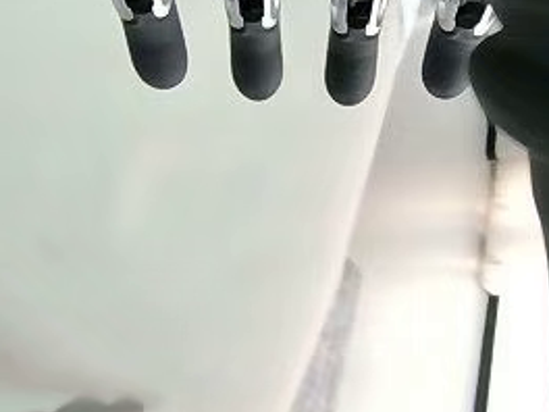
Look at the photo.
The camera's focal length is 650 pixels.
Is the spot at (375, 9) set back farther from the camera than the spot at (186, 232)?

No.

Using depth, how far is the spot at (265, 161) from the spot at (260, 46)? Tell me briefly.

roughly 28.2cm

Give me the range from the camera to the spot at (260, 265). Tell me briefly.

Close to 45.8cm.

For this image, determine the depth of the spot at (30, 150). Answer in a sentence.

The camera is 32.7cm from the spot at (30, 150).

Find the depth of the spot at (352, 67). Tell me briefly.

Roughly 17.6cm from the viewpoint.

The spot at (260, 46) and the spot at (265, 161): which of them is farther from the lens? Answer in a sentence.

That's the spot at (265, 161).

